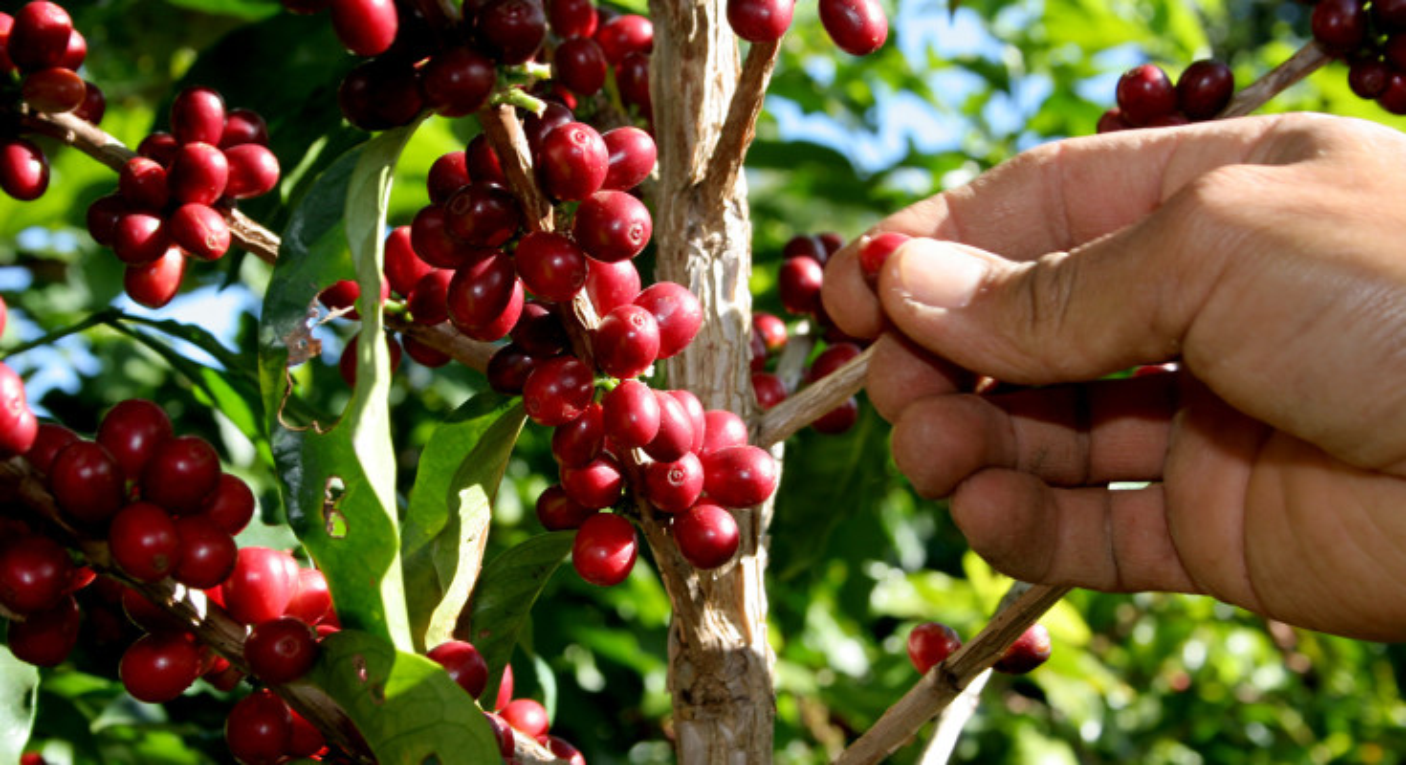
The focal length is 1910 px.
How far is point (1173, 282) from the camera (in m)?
0.38
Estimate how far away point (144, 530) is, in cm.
34.1
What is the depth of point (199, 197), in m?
0.41
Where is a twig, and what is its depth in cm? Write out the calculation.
Position in the image: (119, 159)
Edges: (23, 113), (276, 249)
Span in pixels = √((276 − 23)² + (249 − 113)²) = 287 px
True span ≈ 6.3 cm
Depth = focal length × true span / span in pixels = 1910 × 6.3 / 287 = 41.9 cm
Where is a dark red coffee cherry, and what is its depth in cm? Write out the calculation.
Position in the image: (87, 482)
Edges: (71, 444), (104, 523)
Span in pixels = √((104 − 71)² + (523 − 444)²) = 86 px
True span ≈ 1.5 cm
Depth = focal length × true span / span in pixels = 1910 × 1.5 / 86 = 33.3 cm
